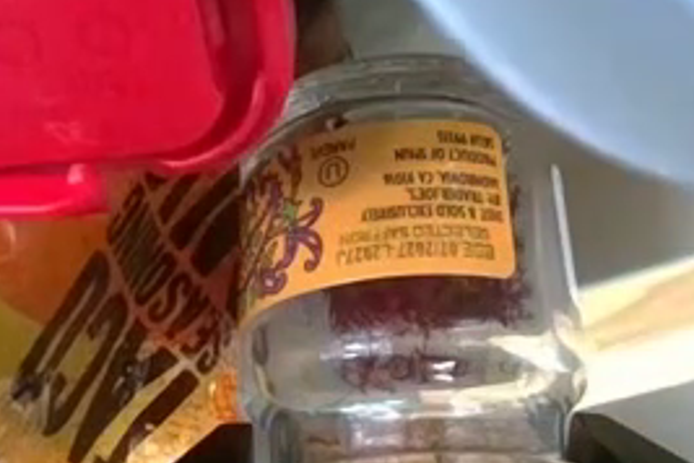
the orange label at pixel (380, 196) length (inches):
1.2
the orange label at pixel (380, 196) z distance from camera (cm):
9.1
